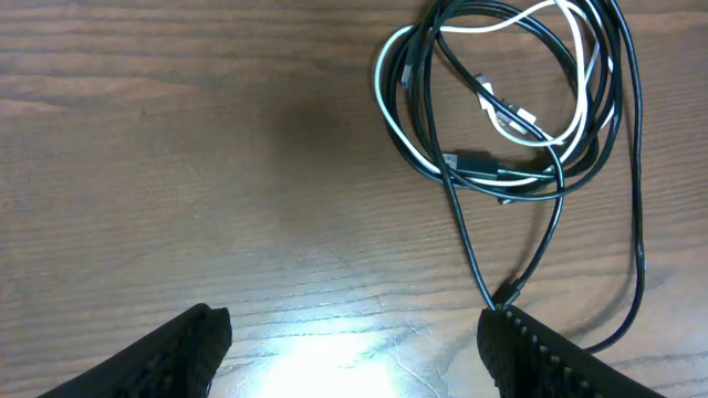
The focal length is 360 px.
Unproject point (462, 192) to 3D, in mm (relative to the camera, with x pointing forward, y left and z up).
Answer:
(255, -75, 5)

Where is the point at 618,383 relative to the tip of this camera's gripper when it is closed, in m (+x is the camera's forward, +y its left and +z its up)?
(-0.037, -0.044, 0.003)

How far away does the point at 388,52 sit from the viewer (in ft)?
0.84

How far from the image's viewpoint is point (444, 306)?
0.814ft

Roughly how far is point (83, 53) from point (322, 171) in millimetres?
174

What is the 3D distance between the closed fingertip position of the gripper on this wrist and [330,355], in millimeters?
159

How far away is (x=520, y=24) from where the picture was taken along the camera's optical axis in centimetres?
26.9

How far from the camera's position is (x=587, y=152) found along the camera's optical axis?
266mm

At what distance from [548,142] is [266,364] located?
246 mm

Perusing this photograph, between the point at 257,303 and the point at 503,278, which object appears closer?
the point at 257,303

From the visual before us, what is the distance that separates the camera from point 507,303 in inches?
9.69

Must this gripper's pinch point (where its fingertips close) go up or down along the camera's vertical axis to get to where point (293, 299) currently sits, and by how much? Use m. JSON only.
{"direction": "down", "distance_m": 0.032}

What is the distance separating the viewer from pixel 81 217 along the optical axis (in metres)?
0.23

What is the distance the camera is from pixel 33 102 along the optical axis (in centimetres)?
22.8

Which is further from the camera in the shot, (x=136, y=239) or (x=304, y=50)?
(x=304, y=50)

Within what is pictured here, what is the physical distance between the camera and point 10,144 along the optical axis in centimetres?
22.4

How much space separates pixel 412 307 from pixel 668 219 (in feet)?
0.69

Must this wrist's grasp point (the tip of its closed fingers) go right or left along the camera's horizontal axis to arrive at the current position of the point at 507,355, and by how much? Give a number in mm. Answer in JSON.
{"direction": "right", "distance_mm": 38}

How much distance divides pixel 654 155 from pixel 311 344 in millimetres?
292

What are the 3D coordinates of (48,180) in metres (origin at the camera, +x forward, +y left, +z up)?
(0.225, 0.196, 0.012)

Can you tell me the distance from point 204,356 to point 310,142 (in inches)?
6.93

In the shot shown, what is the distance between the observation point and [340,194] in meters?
0.24

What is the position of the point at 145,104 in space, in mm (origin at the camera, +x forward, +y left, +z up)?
(235, 140, 63)

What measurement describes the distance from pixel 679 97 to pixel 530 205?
0.507ft

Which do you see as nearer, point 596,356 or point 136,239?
point 136,239
